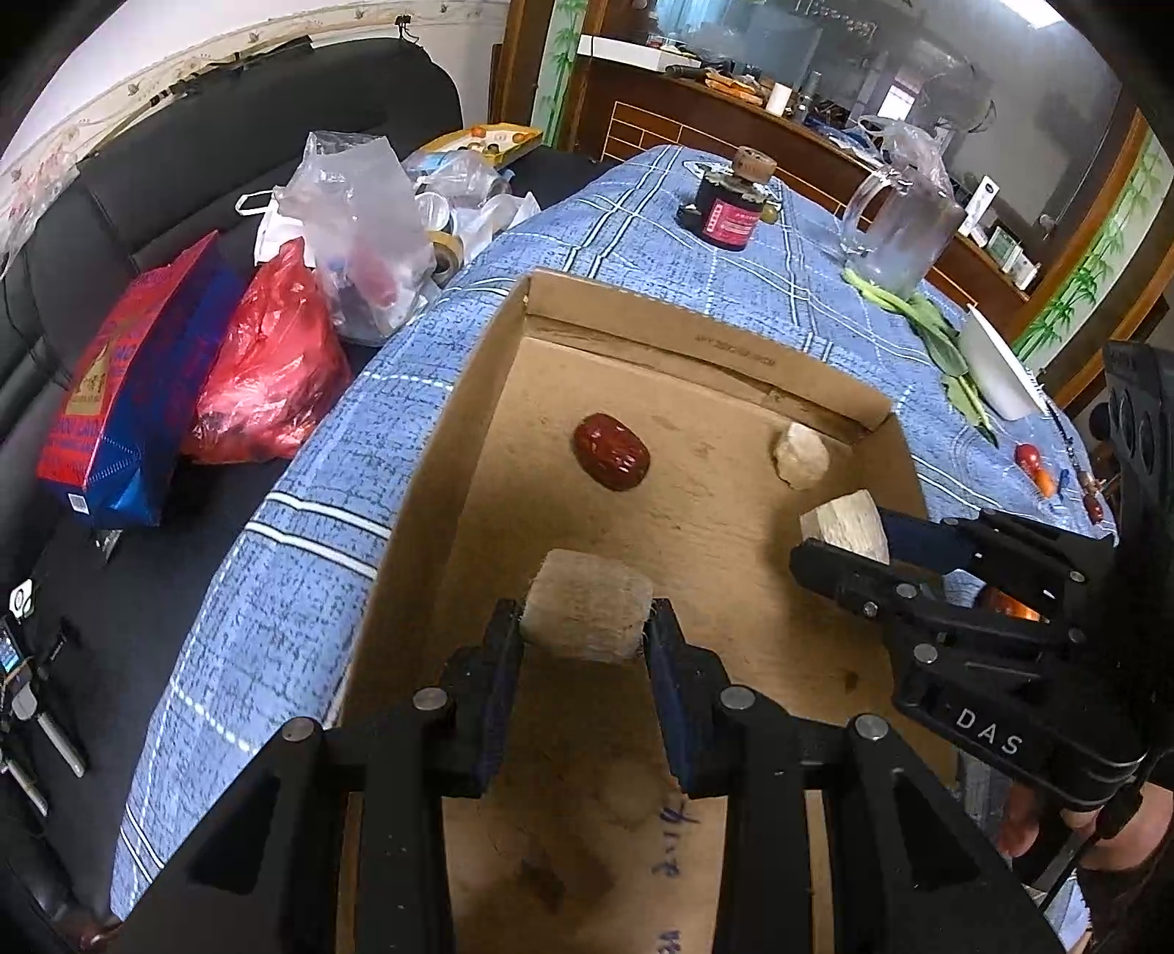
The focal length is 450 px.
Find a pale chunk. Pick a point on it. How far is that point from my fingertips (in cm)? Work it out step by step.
Where the fingertips would meet: pixel (584, 611), depth ≈ 13.1 cm
Pale chunk: pixel (588, 604), depth ≈ 10.8 cm
Ahead = object depth - fingertip depth = 10.8 - 13.1 = -2.3 cm
Right of the fingertips ≈ 0.1 cm
Down from the fingertips ≈ -0.8 cm
Straight-line distance = √(ahead² + right² + down²) = √((-2.3)² + 0.1² + (-0.8)²) = 2.4 cm
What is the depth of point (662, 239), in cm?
29.3
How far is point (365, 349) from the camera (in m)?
0.578
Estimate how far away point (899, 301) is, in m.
0.340
